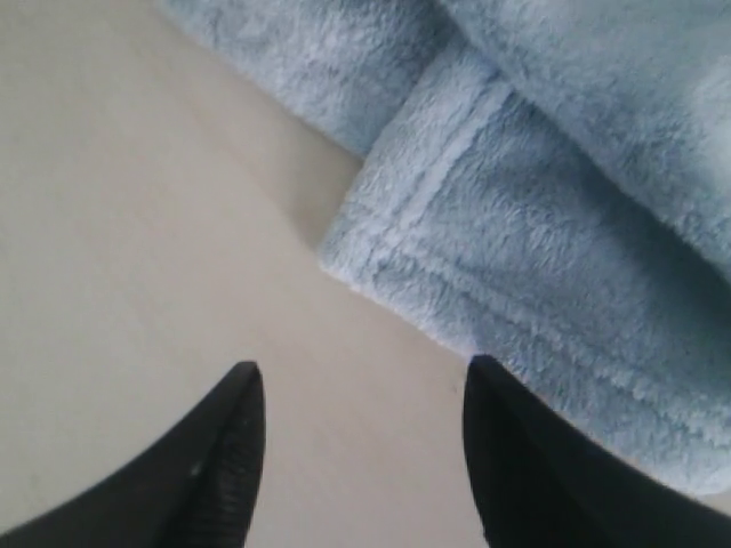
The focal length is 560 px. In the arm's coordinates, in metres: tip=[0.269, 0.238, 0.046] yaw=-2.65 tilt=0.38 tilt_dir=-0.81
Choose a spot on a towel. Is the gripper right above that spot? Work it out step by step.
Towel: pixel (547, 227)
Going straight down, the gripper lands at: (375, 359)
Error right in the image ≈ 0.046 m
Error up in the image ≈ 0.039 m
Image right, in the arm's axes = (cos(yaw), sin(yaw)) = (cos(-2.65), sin(-2.65)) = (-0.882, -0.472)
Image up, in the arm's axes = (-sin(yaw), cos(yaw)) = (0.472, -0.882)
Move = error right × image right + error up × image up = 0.046 × (-0.882, -0.472) + 0.039 × (0.472, -0.882) = (-0.022, -0.056) m
Target = tip + move = (0.269, 0.238) + (-0.022, -0.056) = (0.247, 0.182) m
Distance to move = √((-0.022)² + (-0.056)²) = 0.060 m
Lined up (within 0.02 m)? 0.060 ≥ 0.02, so no
